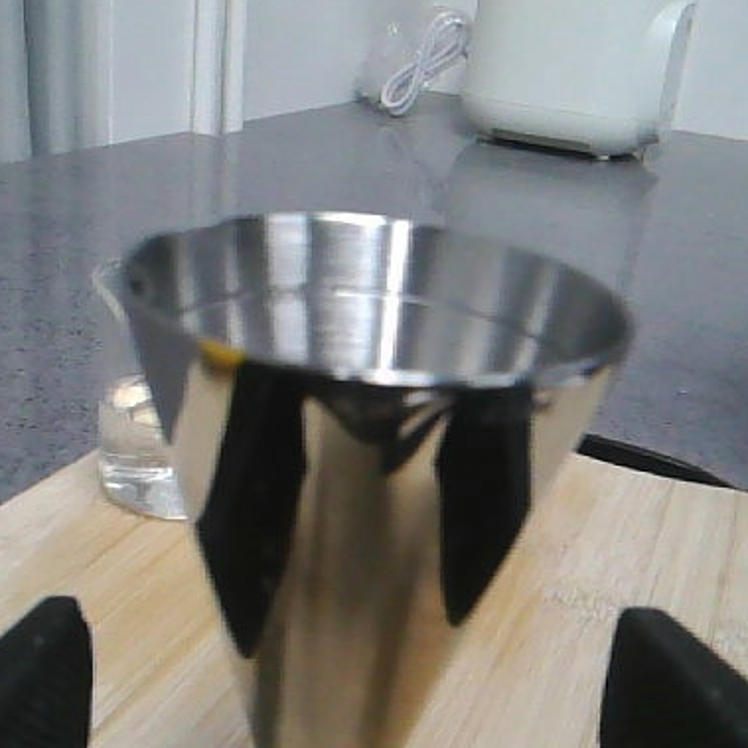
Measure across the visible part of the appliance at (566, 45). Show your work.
True span ≈ 20.7 cm
Endpoints: (475, 29), (681, 66)
Span in pixels = √((681 − 475)² + (66 − 29)²) = 209 px
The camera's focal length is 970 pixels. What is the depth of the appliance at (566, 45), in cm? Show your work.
Depth = focal length × true span / span in pixels = 970 × 20.7 / 209 = 96.1 cm
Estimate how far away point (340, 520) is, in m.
0.078
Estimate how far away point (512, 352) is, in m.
0.098
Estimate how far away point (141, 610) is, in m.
0.224
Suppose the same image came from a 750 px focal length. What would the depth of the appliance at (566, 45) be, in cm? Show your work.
Depth = focal length × true span / span in pixels = 750 × 20.7 / 209 = 74.3 cm
